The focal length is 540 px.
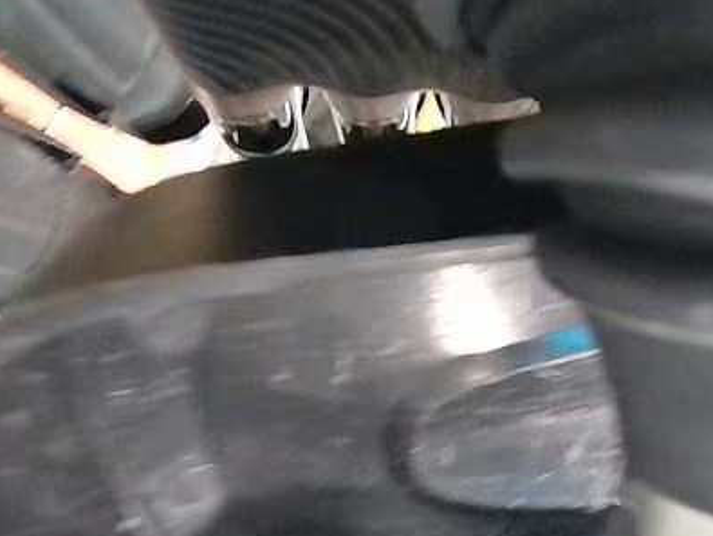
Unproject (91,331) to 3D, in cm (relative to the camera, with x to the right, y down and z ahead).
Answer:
(-5.2, 1.3, 11.7)

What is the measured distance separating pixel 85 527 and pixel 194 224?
0.304ft

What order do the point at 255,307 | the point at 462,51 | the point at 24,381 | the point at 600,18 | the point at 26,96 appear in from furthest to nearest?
the point at 26,96, the point at 255,307, the point at 24,381, the point at 462,51, the point at 600,18

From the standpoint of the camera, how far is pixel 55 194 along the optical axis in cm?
52.5

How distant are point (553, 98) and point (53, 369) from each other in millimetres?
107

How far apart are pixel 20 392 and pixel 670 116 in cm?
11.4

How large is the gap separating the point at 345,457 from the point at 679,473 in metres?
0.132

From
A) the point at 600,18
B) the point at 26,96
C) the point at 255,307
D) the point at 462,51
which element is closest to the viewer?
the point at 600,18

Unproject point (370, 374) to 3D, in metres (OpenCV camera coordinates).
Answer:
(0.004, 0.031, 0.159)

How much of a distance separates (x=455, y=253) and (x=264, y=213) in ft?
0.084

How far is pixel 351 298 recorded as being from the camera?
5.14 inches

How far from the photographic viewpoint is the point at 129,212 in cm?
8.9

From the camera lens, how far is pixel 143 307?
7.2 centimetres

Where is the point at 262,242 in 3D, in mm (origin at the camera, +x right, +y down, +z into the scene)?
(-11, -3, 71)

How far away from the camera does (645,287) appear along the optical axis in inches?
1.97

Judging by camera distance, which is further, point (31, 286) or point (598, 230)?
point (31, 286)

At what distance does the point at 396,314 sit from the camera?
0.437 feet

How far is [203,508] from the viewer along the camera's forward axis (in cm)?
16.9

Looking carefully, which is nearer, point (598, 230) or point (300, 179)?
point (598, 230)

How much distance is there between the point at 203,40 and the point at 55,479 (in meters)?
0.093

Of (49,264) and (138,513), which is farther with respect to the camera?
(138,513)

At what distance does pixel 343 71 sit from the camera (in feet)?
0.290

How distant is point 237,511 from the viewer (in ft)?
0.581
